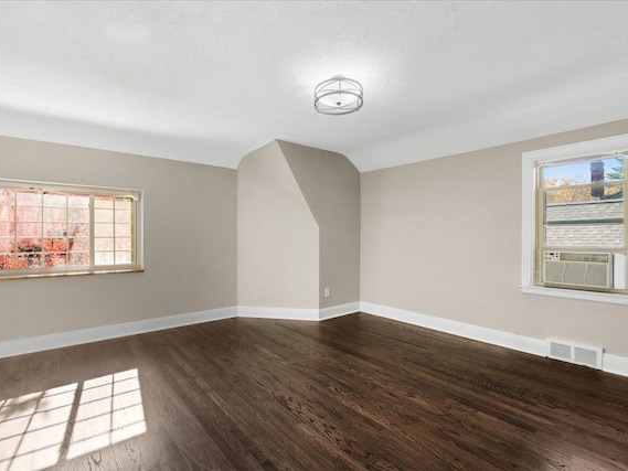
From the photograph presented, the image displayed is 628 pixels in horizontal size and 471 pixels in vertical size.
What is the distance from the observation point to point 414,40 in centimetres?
200

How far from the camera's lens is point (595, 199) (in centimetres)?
308

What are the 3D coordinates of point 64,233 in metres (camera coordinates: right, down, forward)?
(-2.90, -0.02, 3.61)

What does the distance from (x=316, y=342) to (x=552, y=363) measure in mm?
2391

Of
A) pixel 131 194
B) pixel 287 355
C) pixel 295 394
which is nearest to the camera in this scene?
pixel 295 394

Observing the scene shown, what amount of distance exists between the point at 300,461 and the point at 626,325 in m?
3.13

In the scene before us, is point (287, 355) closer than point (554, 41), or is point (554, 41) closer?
point (554, 41)

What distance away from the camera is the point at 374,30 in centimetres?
190

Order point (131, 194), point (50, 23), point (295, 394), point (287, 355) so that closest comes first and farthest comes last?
1. point (50, 23)
2. point (295, 394)
3. point (287, 355)
4. point (131, 194)

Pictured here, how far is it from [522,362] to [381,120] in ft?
9.41

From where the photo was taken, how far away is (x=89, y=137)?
3554mm

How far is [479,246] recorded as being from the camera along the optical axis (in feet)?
12.6

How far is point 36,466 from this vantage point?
1.72 meters

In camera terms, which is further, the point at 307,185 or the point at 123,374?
the point at 307,185

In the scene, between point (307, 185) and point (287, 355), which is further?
point (307, 185)

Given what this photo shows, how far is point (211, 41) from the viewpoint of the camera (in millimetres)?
1980

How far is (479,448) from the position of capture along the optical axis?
6.16 feet

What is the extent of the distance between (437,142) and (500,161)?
29.3 inches

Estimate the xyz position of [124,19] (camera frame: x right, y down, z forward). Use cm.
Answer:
(-108, -122, 177)

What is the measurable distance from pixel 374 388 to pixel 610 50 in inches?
116

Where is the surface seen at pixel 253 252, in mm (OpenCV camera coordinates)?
(-925, 251, 4754)

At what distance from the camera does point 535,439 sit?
1.96m

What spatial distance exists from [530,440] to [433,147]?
10.5 ft
